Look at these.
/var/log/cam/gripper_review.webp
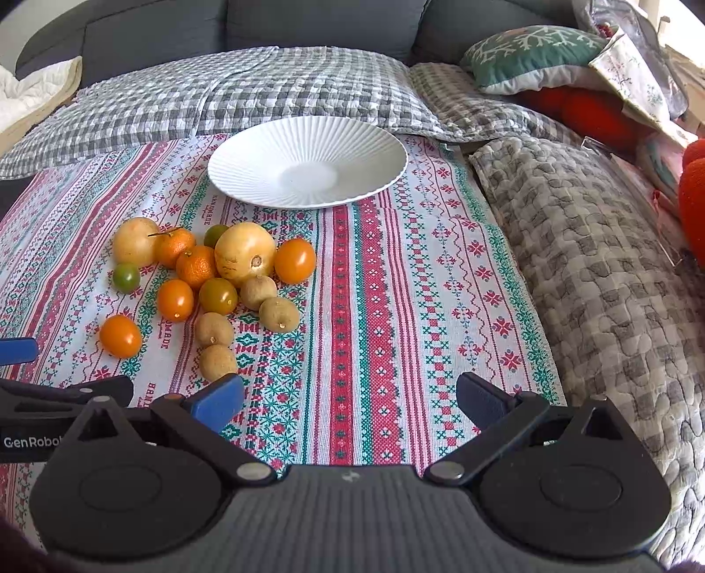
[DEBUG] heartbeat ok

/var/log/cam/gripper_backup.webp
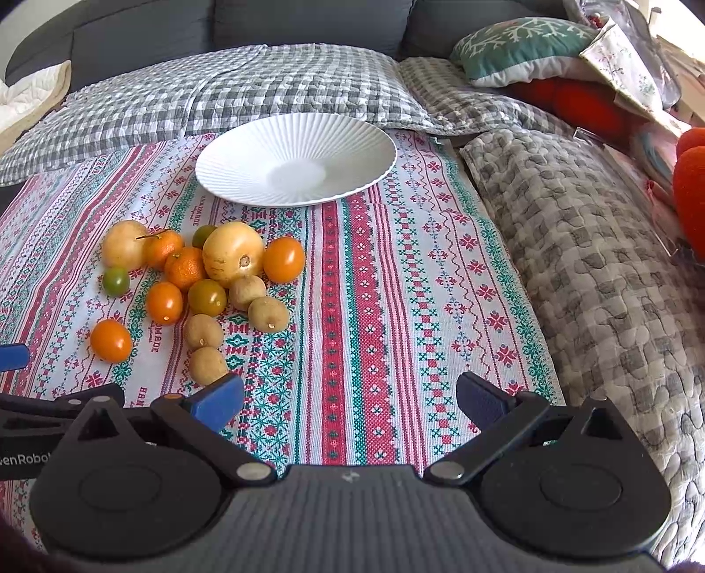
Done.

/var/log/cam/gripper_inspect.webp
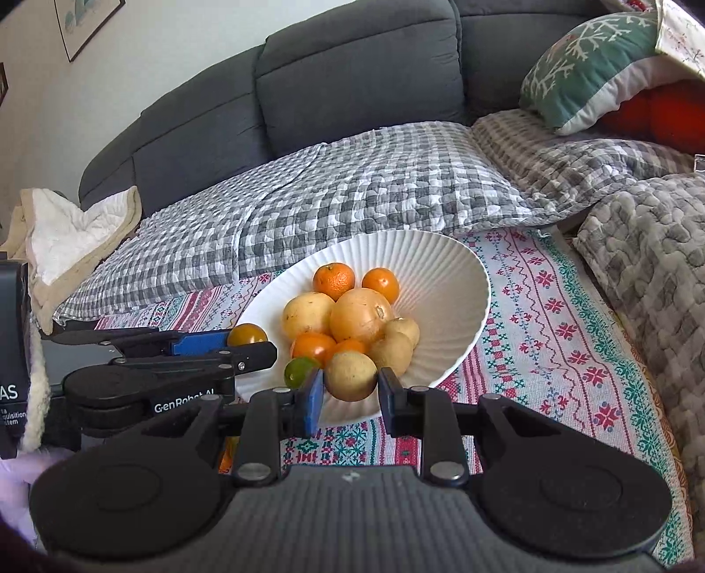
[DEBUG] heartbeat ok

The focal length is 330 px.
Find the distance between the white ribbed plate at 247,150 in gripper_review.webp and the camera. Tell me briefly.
Around 34.6 centimetres.
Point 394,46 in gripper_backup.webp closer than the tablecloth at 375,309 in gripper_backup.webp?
no
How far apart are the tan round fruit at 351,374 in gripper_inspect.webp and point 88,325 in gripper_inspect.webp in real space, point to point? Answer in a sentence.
They're about 74.3 centimetres apart.
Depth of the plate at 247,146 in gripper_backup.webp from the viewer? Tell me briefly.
Roughly 34.9 centimetres.
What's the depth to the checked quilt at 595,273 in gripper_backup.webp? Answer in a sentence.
I'd estimate 21.4 centimetres.
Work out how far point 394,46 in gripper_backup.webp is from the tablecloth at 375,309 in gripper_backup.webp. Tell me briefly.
About 84.1 centimetres, straight-line.
